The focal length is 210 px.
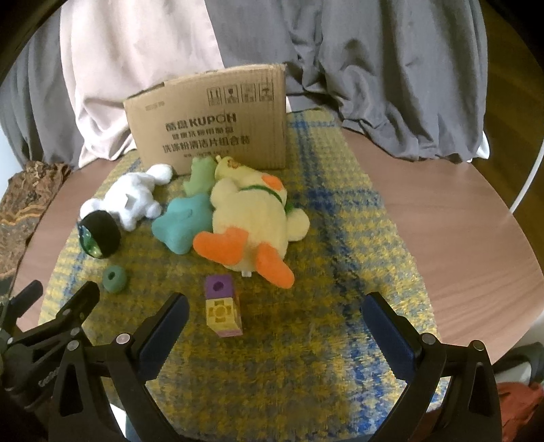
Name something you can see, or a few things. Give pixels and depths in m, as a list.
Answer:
- round wooden table (442, 211): 0.255 m

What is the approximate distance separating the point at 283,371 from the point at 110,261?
238 millimetres

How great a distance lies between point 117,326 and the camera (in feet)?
0.512

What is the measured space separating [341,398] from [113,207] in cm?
32.3

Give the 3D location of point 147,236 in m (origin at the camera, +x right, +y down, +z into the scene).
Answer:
(-0.161, 0.004, 0.231)

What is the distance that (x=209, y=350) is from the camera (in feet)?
0.489

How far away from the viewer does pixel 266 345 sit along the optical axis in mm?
152

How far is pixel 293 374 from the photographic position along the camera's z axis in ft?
0.444

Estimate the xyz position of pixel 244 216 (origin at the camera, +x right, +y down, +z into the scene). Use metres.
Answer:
(-0.024, -0.014, 0.165)

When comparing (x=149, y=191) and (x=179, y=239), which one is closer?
(x=179, y=239)

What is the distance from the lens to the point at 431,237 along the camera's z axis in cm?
22.2

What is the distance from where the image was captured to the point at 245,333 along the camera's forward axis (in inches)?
6.26

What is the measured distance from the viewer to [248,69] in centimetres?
18.7

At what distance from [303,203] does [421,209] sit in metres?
0.184

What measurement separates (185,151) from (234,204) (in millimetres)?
169

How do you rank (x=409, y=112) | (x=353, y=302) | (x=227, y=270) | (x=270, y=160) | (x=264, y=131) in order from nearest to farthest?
1. (x=353, y=302)
2. (x=227, y=270)
3. (x=264, y=131)
4. (x=270, y=160)
5. (x=409, y=112)

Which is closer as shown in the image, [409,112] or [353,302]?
[353,302]

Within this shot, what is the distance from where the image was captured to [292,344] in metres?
0.152
